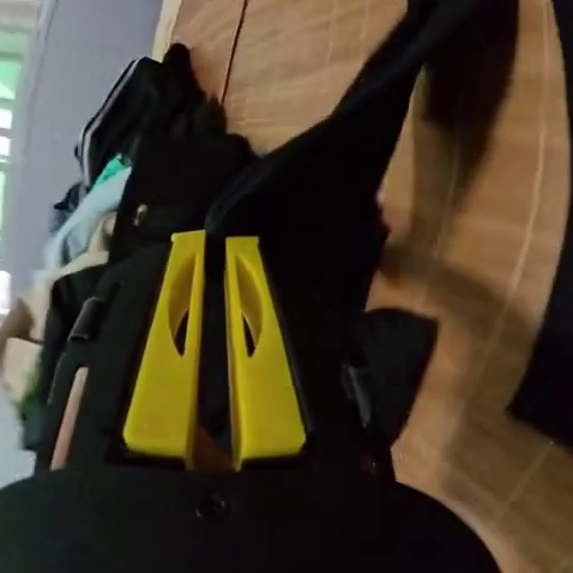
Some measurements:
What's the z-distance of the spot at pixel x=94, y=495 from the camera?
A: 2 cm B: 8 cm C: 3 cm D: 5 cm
D: 5 cm
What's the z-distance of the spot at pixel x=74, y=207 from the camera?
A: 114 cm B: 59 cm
B: 59 cm
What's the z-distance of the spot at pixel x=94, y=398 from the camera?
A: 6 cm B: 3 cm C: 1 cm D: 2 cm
A: 6 cm
